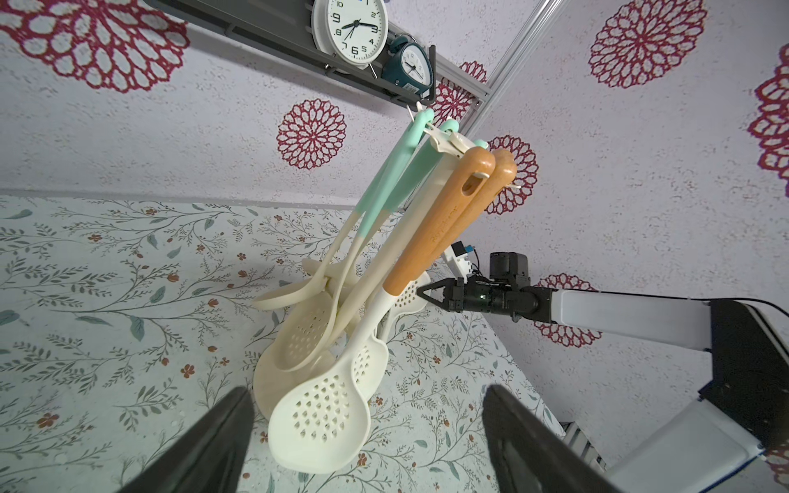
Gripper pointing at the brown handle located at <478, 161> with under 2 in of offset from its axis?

no

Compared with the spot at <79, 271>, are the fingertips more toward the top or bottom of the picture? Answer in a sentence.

The fingertips are closer to the bottom edge than the spot at <79, 271>.

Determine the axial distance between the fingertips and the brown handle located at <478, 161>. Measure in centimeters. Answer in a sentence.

Only counting the approach direction, the brown handle located at <478, 161> is forward of the fingertip plane by 11.2 cm.

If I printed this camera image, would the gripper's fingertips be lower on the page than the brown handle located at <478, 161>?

Yes.

